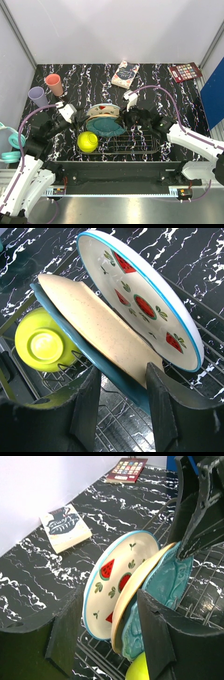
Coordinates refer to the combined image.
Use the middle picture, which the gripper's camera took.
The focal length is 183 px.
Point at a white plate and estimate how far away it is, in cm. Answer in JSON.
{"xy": [146, 307], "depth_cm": 22.4}
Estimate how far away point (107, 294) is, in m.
0.304
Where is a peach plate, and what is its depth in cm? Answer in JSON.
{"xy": [95, 326], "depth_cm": 14.1}
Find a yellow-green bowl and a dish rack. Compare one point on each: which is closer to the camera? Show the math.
Yellow-green bowl: pixel (44, 340), depth ≈ 25.6 cm
Dish rack: pixel (221, 363), depth ≈ 28.7 cm
Comparison: 25.6 < 28.7
Answer: yellow-green bowl
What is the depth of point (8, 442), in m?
0.038
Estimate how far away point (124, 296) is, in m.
0.265
